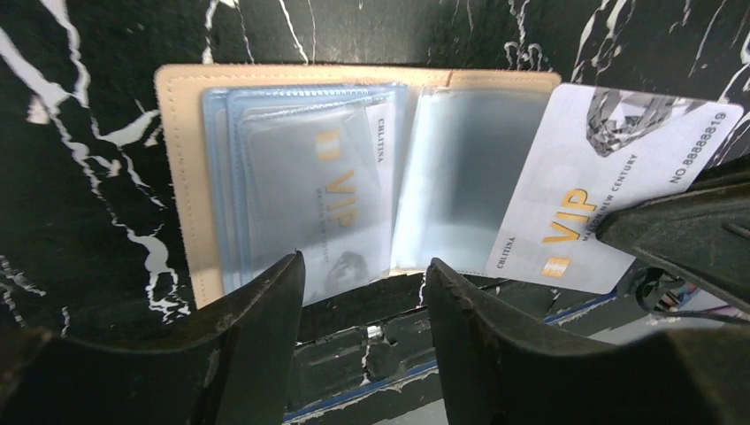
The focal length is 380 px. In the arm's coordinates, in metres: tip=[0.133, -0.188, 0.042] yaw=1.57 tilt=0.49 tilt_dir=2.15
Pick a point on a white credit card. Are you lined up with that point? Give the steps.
White credit card: at (626, 145)
Where the gripper would land: (343, 233)
Error right in the image ≈ 0.079 m
Error up in the image ≈ 0.049 m
Image right, in the arm's axes = (cos(yaw), sin(yaw)) = (cos(1.57), sin(1.57)) = (0.001, 1.000)
Image up, in the arm's axes = (-sin(yaw), cos(yaw)) = (-1.000, 0.001)
Move = error right × image right + error up × image up = 0.079 × (0.001, 1.000) + 0.049 × (-1.000, 0.001) = (-0.049, 0.079) m
Target = tip + move = (0.133, -0.188) + (-0.049, 0.079) = (0.084, -0.109) m
Distance to move = √((-0.049)² + 0.079²) = 0.093 m
Lined up (within 0.02 m)? 0.093 ≥ 0.02, so no
